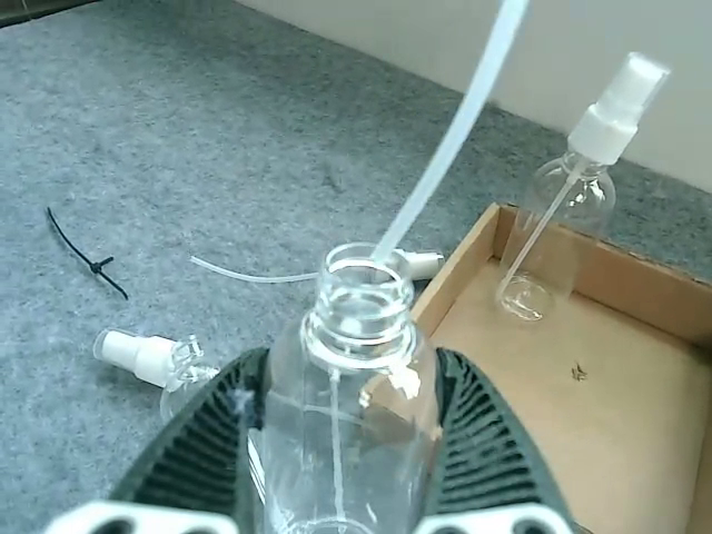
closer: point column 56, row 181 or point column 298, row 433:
point column 298, row 433
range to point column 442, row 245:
334 millimeters
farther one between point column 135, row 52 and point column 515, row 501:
point column 135, row 52
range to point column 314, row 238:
332 millimeters
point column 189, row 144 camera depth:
399 millimeters
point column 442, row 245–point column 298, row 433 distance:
239 millimeters
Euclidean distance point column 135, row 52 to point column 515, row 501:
553 millimeters
